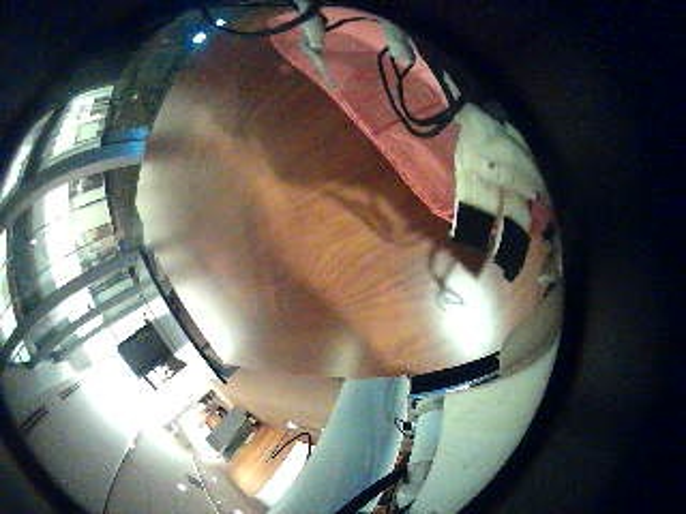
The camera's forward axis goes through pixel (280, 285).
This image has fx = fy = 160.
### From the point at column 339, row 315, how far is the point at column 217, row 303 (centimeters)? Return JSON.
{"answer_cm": 22.9}

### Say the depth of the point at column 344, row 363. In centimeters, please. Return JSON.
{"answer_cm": 19.2}

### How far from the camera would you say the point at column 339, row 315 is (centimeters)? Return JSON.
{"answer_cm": 16.6}

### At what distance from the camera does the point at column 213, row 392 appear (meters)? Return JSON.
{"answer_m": 6.076}

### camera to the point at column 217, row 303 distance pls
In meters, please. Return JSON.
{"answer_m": 0.301}

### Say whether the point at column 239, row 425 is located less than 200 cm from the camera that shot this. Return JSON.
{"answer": false}

